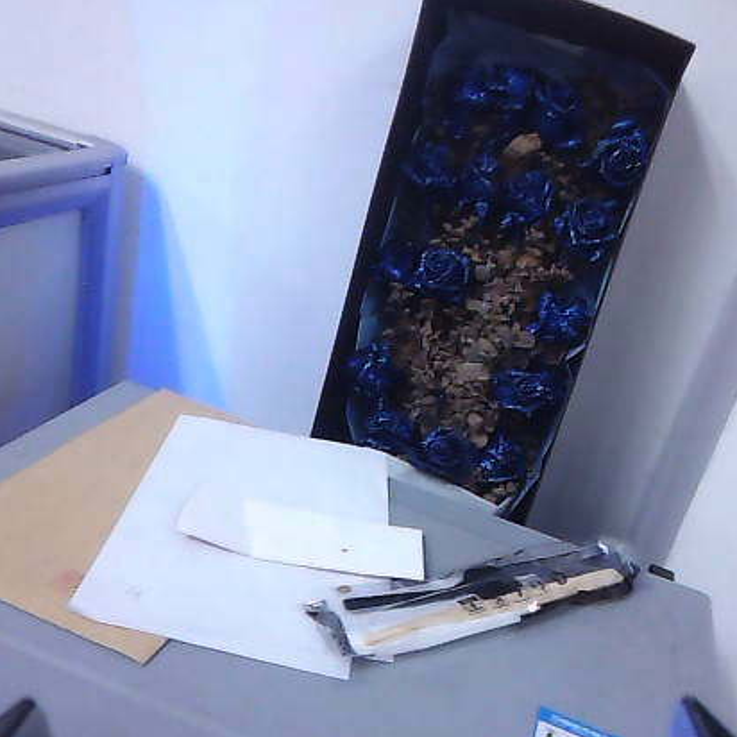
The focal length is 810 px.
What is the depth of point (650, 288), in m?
0.772
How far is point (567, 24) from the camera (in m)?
0.648
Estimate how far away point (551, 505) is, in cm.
87.6
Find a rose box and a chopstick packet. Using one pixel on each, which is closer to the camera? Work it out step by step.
Rose box: pixel (507, 237), depth ≈ 70.3 cm
Chopstick packet: pixel (482, 594), depth ≈ 46.7 cm
Comparison: 46.7 < 70.3
Answer: chopstick packet
